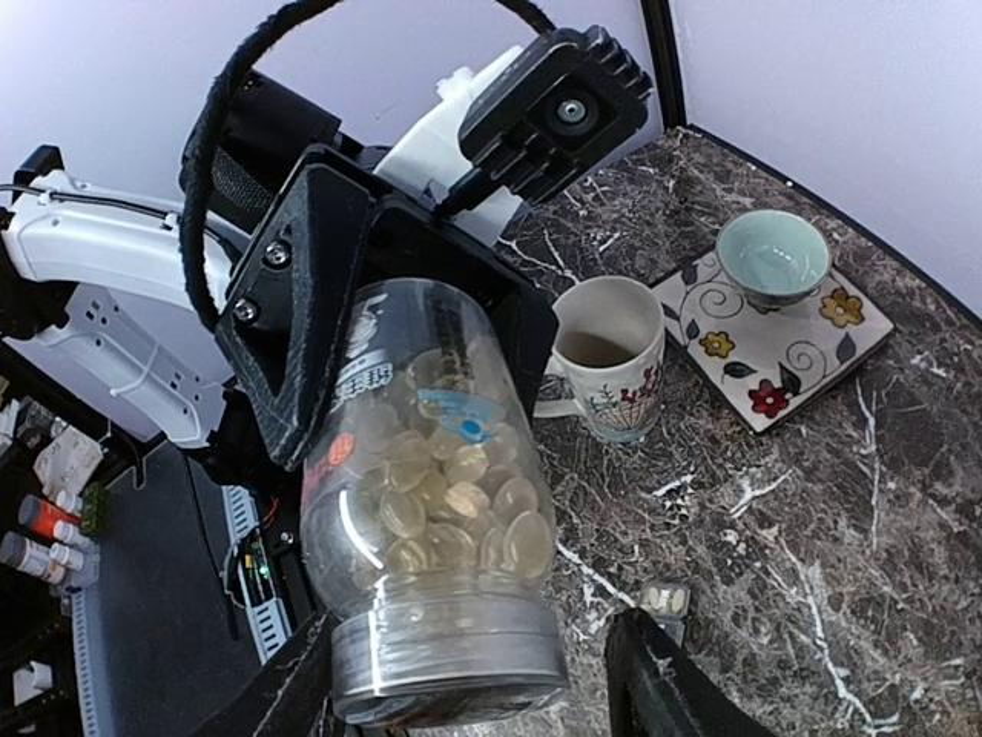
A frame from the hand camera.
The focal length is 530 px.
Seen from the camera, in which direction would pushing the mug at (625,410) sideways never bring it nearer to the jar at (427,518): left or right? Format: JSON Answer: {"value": "right"}
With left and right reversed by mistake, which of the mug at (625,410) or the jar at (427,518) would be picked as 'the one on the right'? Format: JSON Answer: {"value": "the jar"}
